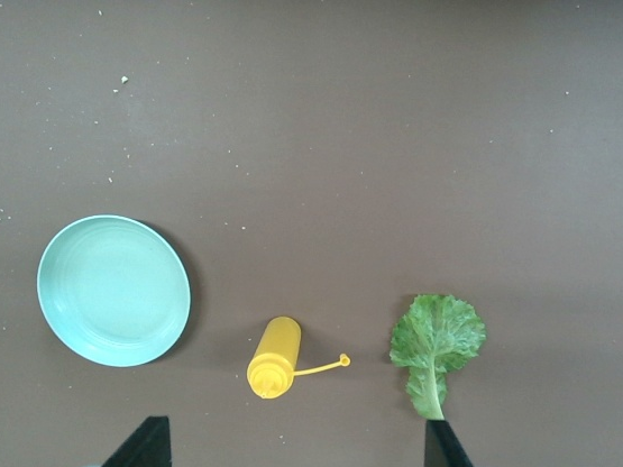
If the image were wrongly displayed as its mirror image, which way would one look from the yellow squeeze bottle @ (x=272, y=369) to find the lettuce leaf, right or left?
left
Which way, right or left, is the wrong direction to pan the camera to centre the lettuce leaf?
left
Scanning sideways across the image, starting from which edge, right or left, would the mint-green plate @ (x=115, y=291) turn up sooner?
left
